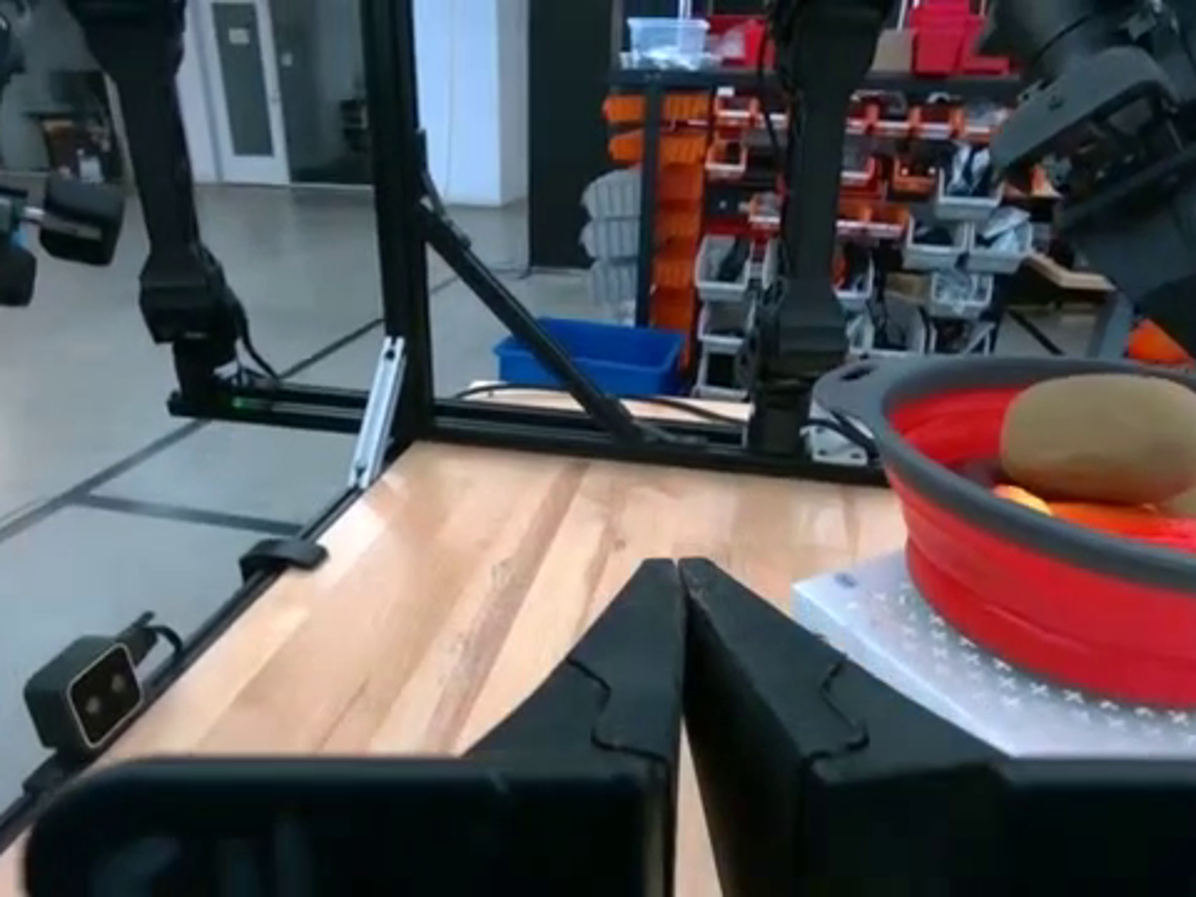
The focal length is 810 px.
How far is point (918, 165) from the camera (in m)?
2.101
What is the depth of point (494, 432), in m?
0.804
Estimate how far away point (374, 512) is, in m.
0.681
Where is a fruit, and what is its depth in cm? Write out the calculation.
Position in the image: (1107, 434)
Endpoints: (1111, 374), (1111, 502)
Apparent span = 502 - 374 = 128 px
Actual span: about 4.7 cm
Depth = focal length * actual span / apparent span = 810 * 4.7 / 128 = 29.7 cm
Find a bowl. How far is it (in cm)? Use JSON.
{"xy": [1164, 626], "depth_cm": 24.4}
